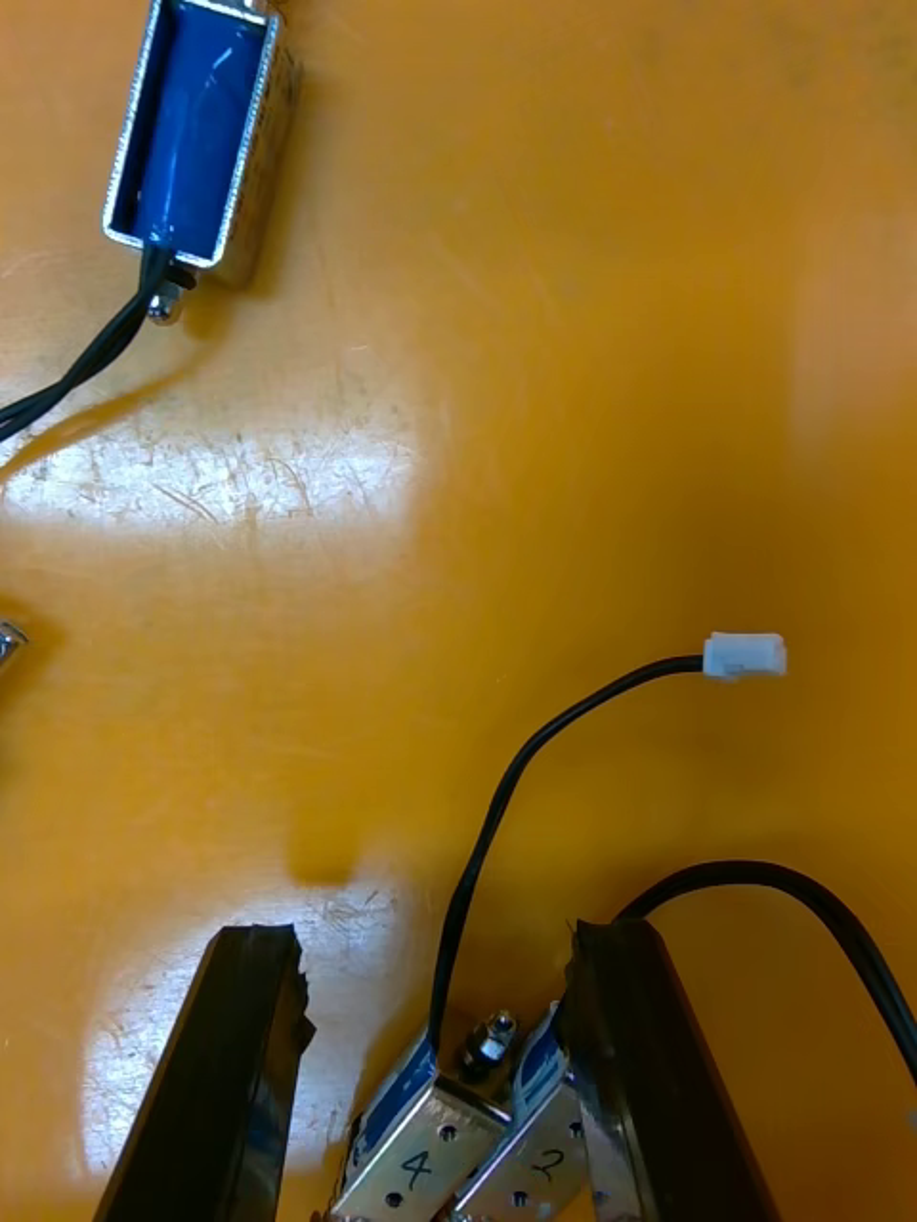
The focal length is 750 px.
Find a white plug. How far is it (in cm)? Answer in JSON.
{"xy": [742, 655], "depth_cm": 11.0}
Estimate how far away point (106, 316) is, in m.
0.104
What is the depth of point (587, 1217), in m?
0.126
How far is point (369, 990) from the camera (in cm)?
12.0
